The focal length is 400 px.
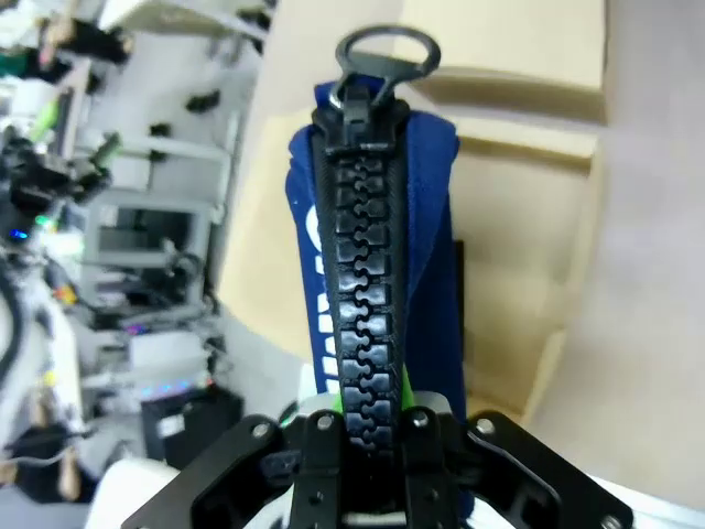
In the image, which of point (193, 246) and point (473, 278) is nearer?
point (473, 278)

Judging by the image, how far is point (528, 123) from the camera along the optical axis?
320 mm

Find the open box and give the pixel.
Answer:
(551, 154)

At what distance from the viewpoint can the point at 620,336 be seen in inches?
11.12

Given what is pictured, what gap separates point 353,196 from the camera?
3.70 inches

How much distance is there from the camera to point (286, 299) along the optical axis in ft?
1.271

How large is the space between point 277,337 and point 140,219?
7.058 ft

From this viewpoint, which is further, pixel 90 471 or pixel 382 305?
pixel 90 471

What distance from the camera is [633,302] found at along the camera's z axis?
27.6 centimetres

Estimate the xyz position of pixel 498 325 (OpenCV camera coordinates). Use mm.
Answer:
(133, 49, 350)

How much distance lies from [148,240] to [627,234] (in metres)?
2.275

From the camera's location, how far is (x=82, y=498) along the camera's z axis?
1.662 m

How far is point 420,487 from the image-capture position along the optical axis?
0.263 feet

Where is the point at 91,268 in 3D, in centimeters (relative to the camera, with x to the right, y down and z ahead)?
(-111.9, -1.8, 147.0)

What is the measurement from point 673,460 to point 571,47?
350 millimetres

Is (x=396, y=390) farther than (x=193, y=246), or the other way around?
(x=193, y=246)

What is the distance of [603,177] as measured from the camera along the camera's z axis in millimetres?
287

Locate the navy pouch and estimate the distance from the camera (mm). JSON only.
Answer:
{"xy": [430, 220], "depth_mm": 123}

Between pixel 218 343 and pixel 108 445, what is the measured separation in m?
0.932
